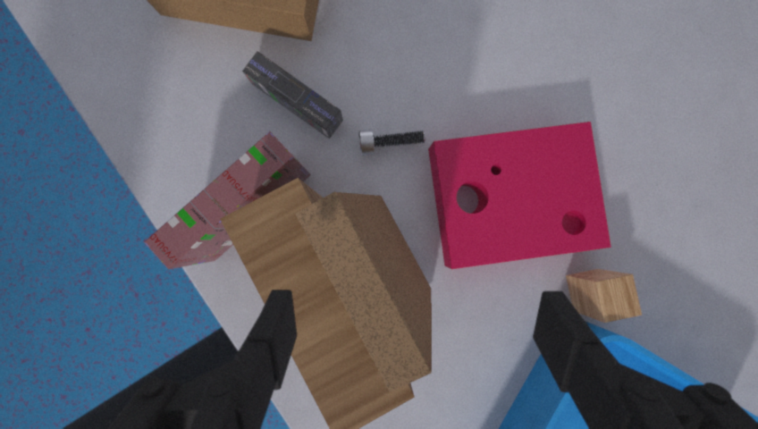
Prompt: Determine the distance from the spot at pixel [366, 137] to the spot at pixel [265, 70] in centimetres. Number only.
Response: 8.6

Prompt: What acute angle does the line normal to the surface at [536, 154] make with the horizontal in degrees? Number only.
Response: 90

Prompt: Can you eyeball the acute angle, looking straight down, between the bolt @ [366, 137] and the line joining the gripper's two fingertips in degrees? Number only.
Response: 6

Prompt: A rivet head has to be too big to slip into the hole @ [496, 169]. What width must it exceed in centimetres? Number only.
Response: 0.8

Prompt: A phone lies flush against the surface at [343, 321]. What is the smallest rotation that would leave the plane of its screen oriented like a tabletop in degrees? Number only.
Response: 0

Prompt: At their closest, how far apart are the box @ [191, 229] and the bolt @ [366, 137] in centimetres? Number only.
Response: 4.1

